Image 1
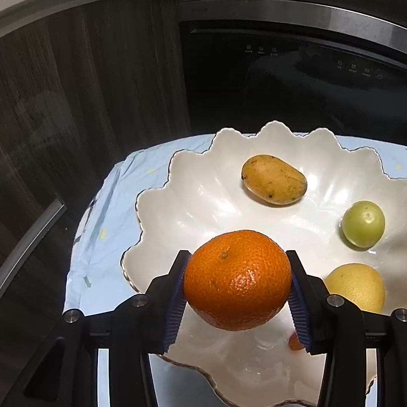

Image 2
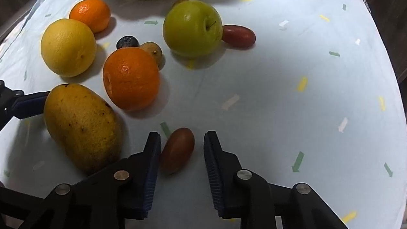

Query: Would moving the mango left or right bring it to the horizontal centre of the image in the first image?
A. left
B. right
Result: A
